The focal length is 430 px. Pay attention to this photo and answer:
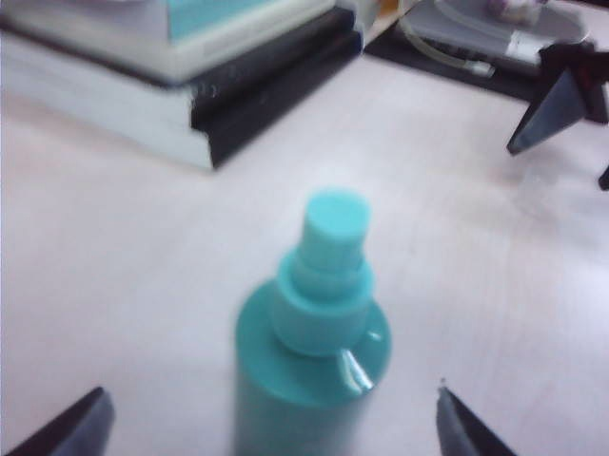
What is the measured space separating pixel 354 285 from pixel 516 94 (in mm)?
405

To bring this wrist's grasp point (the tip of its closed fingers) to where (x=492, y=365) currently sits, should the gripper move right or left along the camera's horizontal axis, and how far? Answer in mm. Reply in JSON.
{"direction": "right", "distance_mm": 94}

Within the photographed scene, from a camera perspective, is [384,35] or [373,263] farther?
[384,35]

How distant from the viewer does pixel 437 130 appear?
0.367 m

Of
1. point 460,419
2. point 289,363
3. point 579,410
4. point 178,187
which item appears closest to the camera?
point 460,419

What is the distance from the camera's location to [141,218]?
25.3 centimetres

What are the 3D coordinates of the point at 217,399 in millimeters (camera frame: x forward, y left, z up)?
(178, 39, -70)

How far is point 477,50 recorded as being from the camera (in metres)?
0.460

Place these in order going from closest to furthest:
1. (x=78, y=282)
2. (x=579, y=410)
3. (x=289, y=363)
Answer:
(x=289, y=363), (x=579, y=410), (x=78, y=282)

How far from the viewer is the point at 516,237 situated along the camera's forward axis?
275mm

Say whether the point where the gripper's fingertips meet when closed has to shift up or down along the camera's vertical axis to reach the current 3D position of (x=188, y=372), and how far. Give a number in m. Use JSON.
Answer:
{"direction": "down", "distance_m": 0.024}

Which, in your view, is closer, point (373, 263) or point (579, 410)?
point (579, 410)

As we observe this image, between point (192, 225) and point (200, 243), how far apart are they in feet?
0.054

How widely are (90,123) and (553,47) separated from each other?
33.7cm

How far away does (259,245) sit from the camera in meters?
0.247

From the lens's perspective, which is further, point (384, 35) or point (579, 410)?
point (384, 35)

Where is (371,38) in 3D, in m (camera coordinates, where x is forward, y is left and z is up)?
(0.512, -0.070, 0.226)

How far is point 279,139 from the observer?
1.094ft

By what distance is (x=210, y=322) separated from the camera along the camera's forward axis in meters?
0.205

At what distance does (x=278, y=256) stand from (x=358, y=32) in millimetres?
318

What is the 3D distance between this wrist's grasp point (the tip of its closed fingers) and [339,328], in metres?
0.023

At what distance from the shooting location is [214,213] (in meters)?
0.263

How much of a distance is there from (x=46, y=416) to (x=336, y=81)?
0.357m

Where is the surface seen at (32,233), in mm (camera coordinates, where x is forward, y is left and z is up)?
(237, 153, -2)

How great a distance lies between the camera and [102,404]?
91 millimetres

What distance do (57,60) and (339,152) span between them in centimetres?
19.8

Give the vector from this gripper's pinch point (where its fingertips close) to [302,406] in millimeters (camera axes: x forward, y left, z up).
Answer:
(15, -7, -7)
